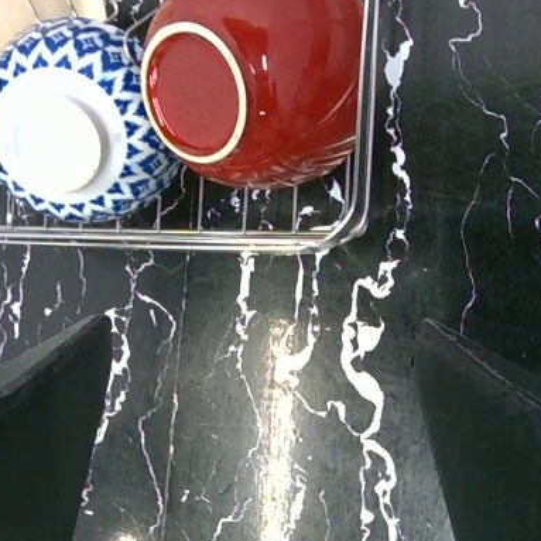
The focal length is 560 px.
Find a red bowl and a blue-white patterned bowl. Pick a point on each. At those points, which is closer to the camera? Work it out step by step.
Red bowl: pixel (252, 65), depth ≈ 22.1 cm
Blue-white patterned bowl: pixel (69, 141), depth ≈ 27.1 cm
Comparison: 22.1 < 27.1
Closer: red bowl
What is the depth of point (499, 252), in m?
0.288
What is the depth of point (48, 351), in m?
0.118
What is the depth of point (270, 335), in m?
0.332
